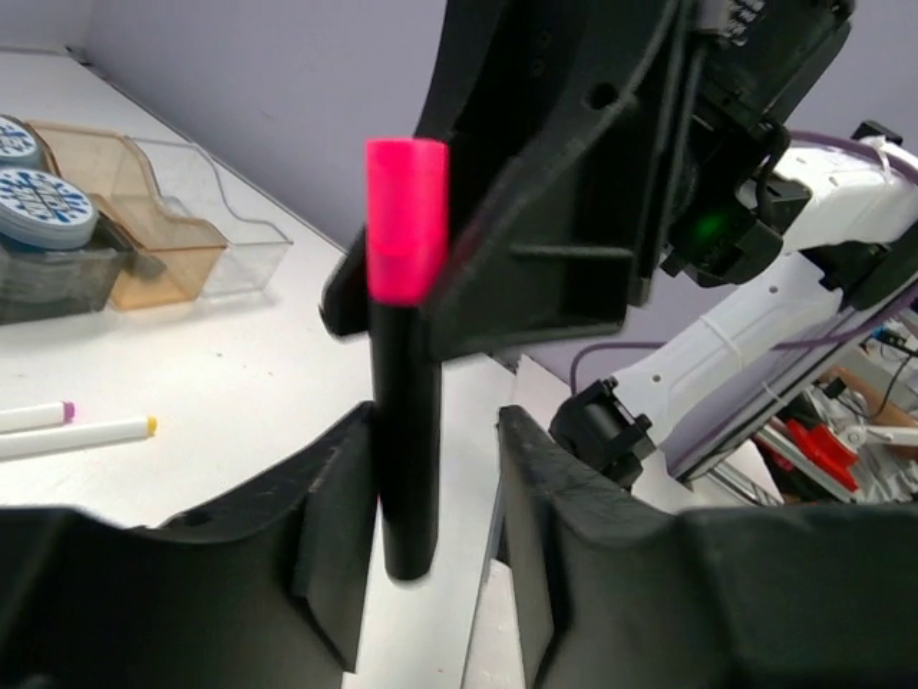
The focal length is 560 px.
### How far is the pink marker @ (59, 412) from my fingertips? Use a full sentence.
From the end effector fingertips to the pink marker @ (59, 412) it is 30.7 cm.

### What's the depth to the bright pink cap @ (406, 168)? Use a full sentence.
The distance from the camera to the bright pink cap @ (406, 168) is 10.7 cm.

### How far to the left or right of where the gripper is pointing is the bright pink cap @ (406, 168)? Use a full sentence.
Centering the tool tip on the bright pink cap @ (406, 168) calls for a sideways translation of 0.5 cm left.

